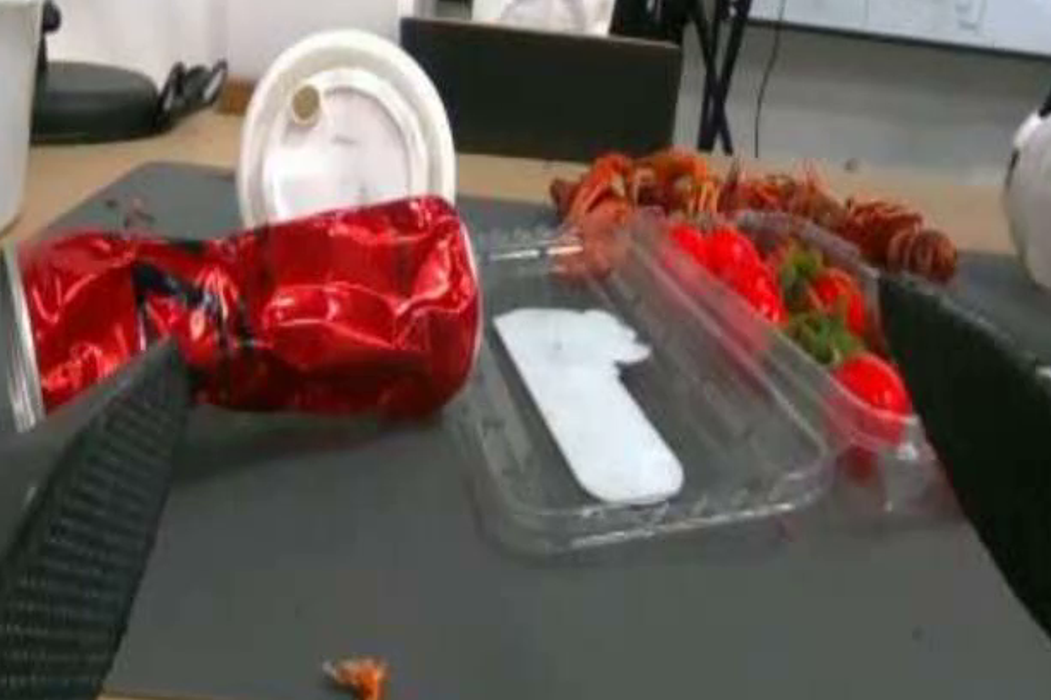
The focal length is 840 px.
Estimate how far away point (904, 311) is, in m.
0.115
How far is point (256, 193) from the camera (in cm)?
32.5
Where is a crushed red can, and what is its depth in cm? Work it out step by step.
Location: (336, 311)
Opposite edges: (12, 331), (479, 302)
Size in pixels = sqrt((479 - 12)^2 + (331 - 302)^2) = 468 px
True size: about 12.8 cm
Depth = focal length * true size / size in pixels = 840 * 12.8 / 468 = 23.0 cm
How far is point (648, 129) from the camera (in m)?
0.673
